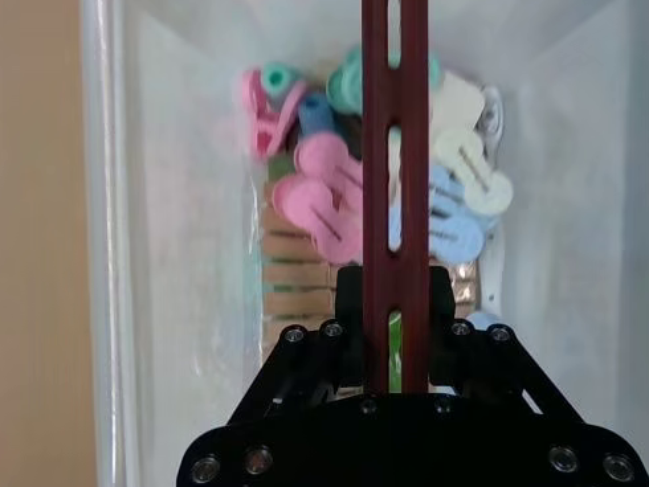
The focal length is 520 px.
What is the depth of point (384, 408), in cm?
12.1
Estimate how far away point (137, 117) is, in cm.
19.1
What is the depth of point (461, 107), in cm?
30.0
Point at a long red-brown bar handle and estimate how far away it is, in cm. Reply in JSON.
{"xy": [395, 281], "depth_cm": 15.4}
